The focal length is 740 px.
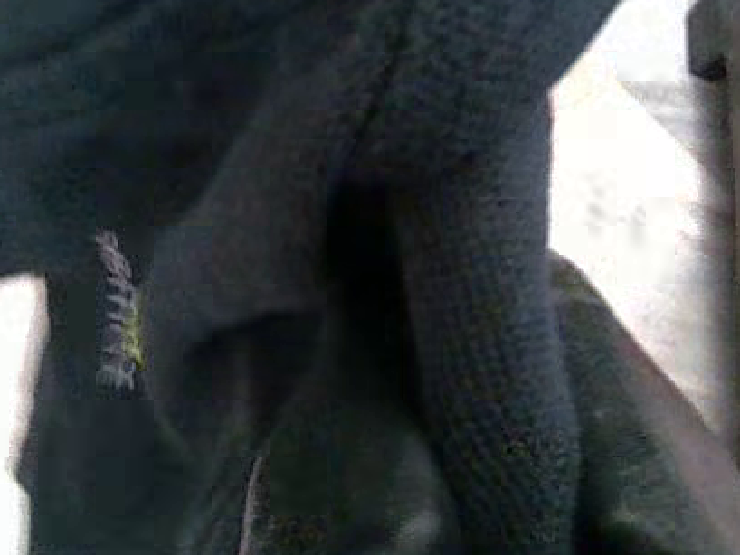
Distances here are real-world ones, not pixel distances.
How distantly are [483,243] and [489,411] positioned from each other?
1.3 centimetres

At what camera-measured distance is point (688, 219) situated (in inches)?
35.73

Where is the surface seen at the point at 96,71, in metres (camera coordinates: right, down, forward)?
(-0.034, -0.026, 0.088)

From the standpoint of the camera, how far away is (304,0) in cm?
6.2

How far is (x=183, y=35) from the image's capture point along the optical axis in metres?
0.076

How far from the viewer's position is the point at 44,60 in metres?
0.092

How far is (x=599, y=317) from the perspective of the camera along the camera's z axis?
70mm

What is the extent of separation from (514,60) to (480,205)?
1.1cm

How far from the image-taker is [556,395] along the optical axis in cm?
5.9

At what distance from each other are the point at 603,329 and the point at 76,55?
0.227 feet

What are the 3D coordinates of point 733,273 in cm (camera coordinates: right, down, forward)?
(44.0, -0.5, 90.9)

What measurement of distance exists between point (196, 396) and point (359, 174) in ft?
0.180

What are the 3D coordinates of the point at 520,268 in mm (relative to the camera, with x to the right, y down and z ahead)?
(12, -1, 58)

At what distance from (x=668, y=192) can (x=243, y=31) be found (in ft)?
3.033

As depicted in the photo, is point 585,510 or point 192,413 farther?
point 192,413

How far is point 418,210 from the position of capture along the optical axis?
5.8 centimetres

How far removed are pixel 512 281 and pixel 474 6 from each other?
21mm

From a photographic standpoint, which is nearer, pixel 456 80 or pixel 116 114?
pixel 456 80

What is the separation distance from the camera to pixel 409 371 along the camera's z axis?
0.063 meters

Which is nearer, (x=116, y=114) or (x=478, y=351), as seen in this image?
(x=478, y=351)

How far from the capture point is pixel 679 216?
905 millimetres
